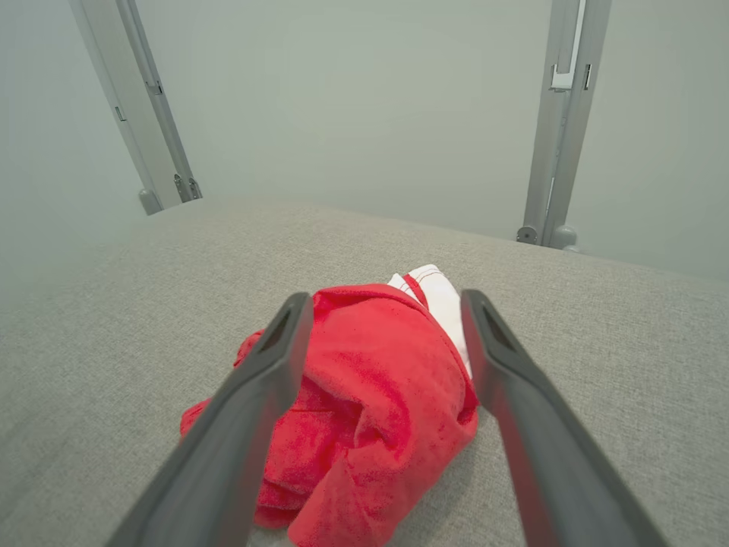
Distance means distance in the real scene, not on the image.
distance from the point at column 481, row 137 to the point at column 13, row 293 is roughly 694 mm
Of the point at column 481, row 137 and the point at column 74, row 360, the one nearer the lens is the point at column 74, row 360.
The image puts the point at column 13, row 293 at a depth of 411 mm.
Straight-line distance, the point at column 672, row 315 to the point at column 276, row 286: 324 mm.
